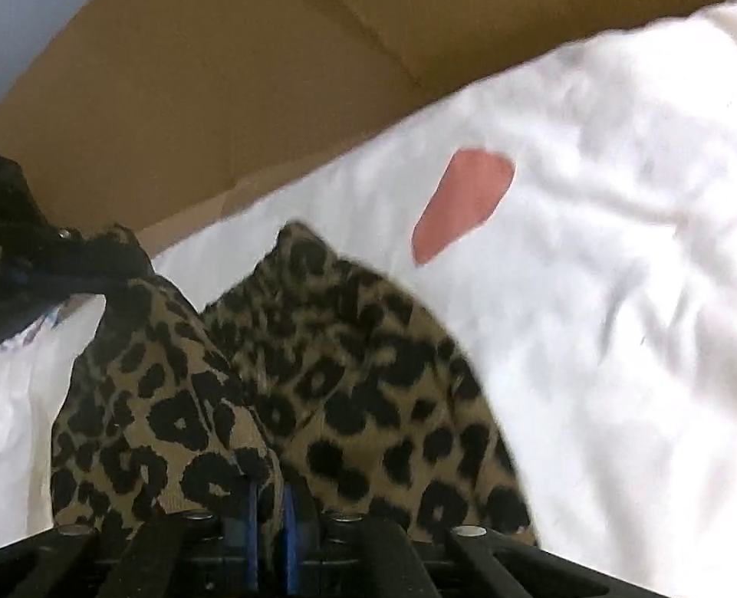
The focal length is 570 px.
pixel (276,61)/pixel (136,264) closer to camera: Pixel (136,264)
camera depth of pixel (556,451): 7.3 inches
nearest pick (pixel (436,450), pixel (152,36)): Pixel (436,450)
